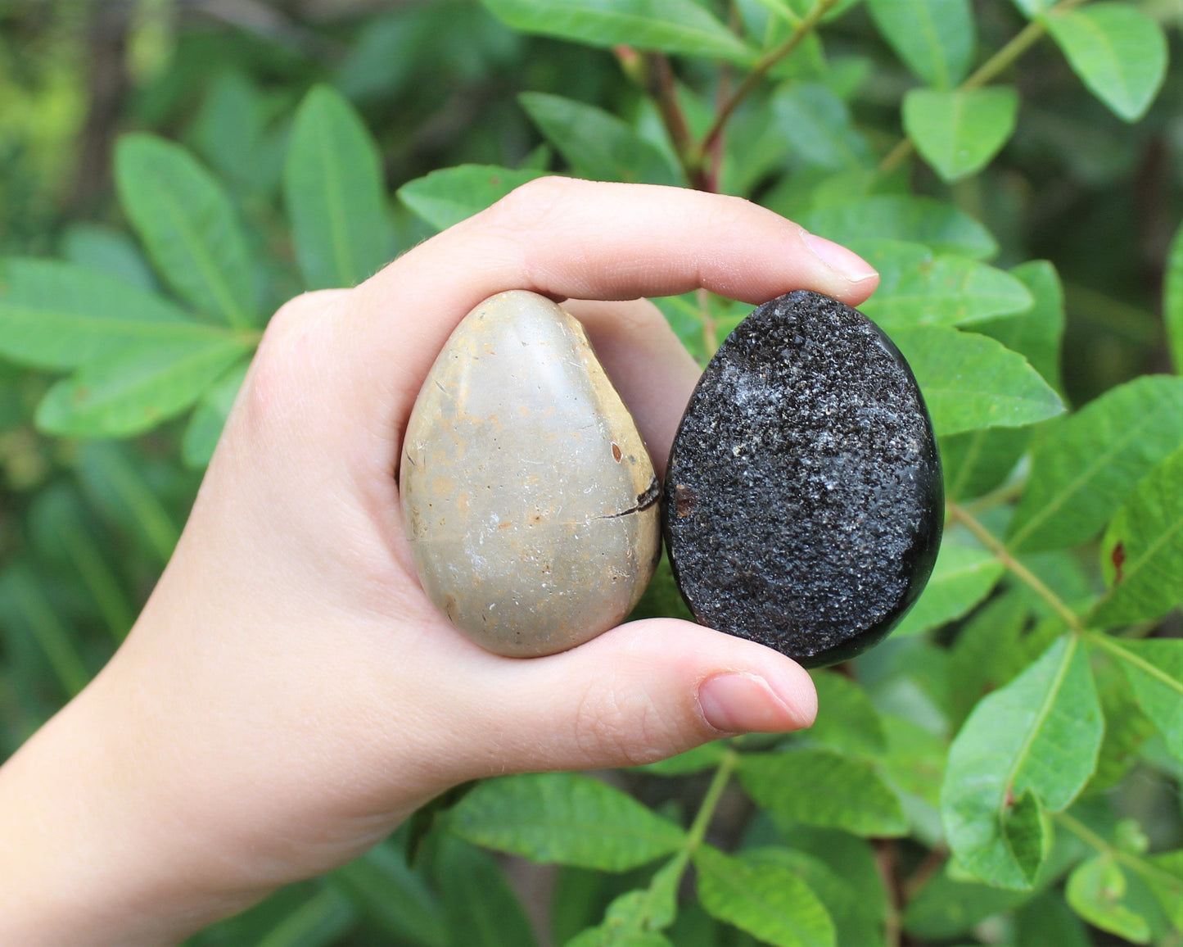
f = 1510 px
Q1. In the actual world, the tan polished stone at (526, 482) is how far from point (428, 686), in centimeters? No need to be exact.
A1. 3 cm

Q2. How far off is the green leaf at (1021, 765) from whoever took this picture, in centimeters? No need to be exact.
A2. 22 cm

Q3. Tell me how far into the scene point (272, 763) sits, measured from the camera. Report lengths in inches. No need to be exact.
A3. 9 in

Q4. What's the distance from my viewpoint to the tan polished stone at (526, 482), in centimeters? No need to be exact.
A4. 21 cm

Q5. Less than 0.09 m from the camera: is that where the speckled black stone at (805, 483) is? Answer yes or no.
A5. No

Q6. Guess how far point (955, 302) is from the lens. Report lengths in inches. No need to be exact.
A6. 9 in

